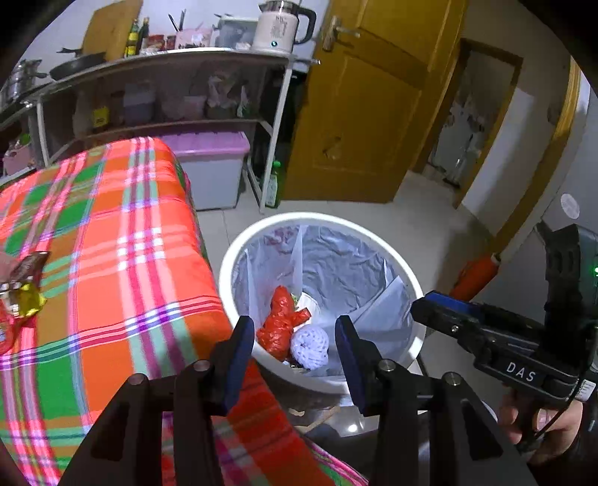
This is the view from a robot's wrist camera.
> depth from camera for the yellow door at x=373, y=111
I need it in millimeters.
934 mm
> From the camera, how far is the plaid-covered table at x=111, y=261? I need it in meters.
0.145 m
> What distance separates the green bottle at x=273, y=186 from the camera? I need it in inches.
41.0 in
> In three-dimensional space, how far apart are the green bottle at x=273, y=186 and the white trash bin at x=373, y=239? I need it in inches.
32.2 in
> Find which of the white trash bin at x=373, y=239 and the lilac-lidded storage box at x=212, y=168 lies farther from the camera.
the lilac-lidded storage box
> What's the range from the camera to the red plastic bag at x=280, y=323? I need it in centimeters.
33.5 cm
